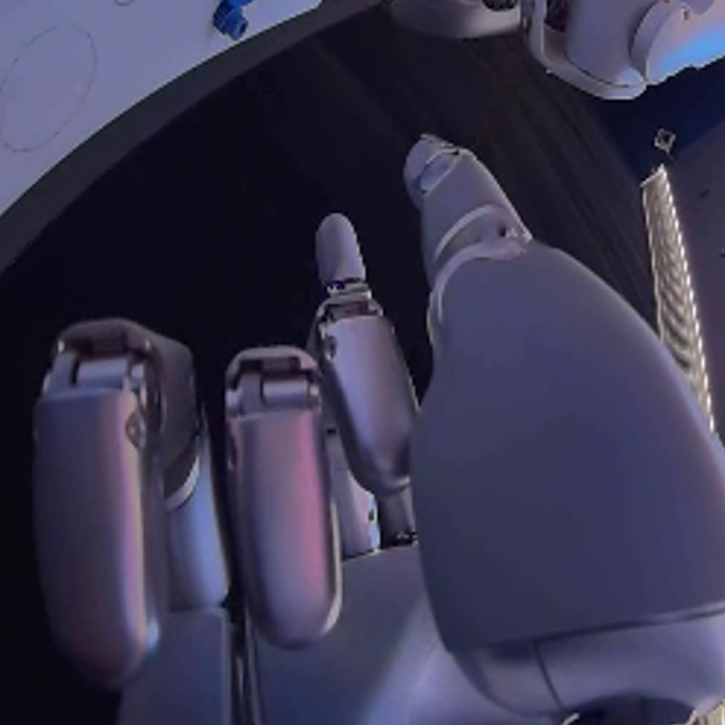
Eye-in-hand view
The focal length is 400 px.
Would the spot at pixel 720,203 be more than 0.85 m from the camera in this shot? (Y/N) Y
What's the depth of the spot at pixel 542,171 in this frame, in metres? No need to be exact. 1.4 m
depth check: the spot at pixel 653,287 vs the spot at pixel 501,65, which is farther The spot at pixel 653,287
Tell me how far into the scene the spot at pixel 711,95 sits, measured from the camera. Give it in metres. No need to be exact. 1.6 m
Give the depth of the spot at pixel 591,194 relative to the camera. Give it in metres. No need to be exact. 1.6 m
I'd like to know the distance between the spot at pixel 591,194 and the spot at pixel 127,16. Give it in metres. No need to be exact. 2.0 m
